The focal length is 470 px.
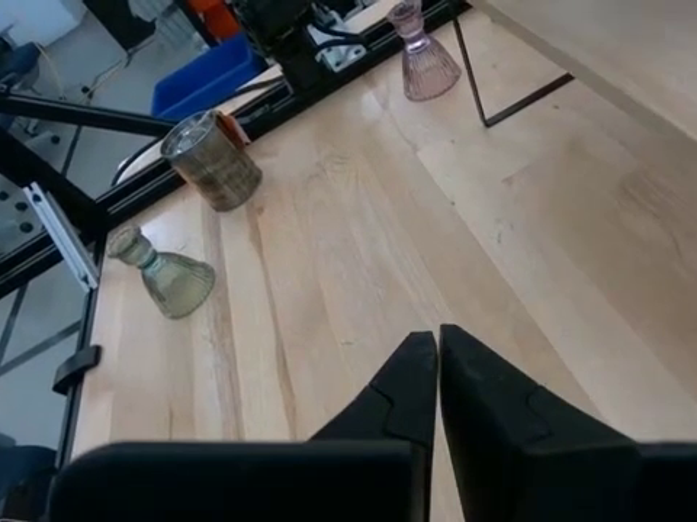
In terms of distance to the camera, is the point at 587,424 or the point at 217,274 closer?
the point at 587,424

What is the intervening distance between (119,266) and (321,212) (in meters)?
0.303

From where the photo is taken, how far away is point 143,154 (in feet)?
2.586

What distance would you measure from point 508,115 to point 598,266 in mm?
201

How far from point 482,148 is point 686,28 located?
23.8 centimetres

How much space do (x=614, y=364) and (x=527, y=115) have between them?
0.861 feet

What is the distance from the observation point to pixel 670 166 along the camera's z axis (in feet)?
1.091

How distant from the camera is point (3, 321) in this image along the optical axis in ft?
8.888

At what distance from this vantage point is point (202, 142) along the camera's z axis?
0.528 m

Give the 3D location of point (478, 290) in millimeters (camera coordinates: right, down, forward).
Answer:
(99, 23, 350)

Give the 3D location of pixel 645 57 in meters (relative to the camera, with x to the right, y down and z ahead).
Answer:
(0.137, -0.094, 0.205)

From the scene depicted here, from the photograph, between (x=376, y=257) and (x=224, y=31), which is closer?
(x=376, y=257)

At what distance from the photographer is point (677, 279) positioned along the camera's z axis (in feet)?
0.929

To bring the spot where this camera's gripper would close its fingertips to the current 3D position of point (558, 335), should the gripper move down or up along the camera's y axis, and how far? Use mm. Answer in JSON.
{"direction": "down", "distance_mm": 30}

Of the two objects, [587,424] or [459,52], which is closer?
[587,424]

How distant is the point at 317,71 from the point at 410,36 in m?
0.161

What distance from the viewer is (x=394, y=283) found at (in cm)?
39.4

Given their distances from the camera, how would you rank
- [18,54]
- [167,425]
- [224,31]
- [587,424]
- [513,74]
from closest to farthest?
[587,424] → [167,425] → [513,74] → [224,31] → [18,54]

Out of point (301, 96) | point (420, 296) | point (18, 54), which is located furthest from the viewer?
point (18, 54)

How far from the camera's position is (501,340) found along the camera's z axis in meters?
0.318

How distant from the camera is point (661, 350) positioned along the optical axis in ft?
0.866

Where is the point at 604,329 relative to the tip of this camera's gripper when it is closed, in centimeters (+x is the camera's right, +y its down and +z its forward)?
(14.5, 2.5, 18.0)

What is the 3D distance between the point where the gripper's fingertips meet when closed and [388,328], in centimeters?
26.5

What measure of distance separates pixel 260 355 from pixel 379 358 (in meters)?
0.118

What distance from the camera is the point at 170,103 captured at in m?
2.391

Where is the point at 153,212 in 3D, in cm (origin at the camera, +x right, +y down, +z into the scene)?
(-26.9, -6.7, 67.6)

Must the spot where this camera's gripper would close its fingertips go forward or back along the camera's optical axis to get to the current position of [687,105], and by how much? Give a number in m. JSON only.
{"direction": "forward", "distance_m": 0.071}
